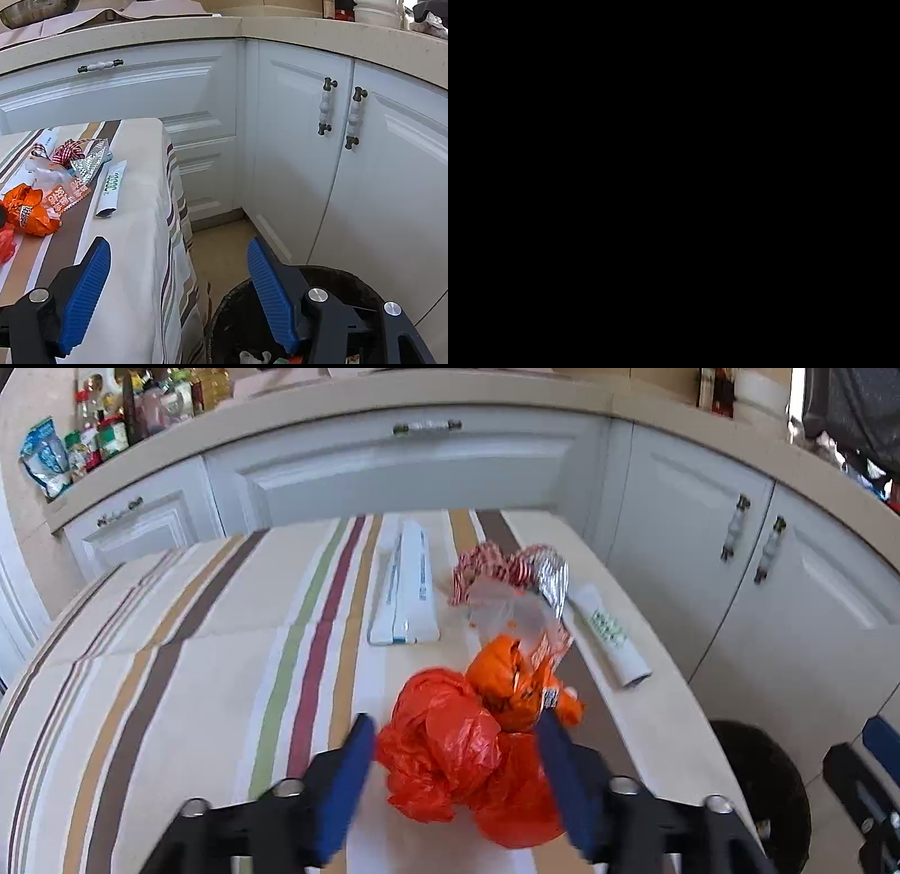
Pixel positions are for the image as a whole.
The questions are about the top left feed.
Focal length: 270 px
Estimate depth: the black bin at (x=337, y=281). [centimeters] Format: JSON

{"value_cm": 38.6}

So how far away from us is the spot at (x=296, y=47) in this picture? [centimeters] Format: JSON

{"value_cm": 54.4}

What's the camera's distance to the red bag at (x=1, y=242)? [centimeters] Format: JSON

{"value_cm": 15.2}

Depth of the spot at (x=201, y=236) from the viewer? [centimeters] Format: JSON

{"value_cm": 105.1}

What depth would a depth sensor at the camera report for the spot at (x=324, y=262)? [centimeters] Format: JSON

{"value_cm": 63.4}

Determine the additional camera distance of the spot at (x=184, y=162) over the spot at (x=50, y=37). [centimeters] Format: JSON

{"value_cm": 37.4}

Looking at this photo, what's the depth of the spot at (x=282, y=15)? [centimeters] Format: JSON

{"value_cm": 78.1}

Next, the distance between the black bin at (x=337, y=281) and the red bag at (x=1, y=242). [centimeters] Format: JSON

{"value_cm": 43.7}

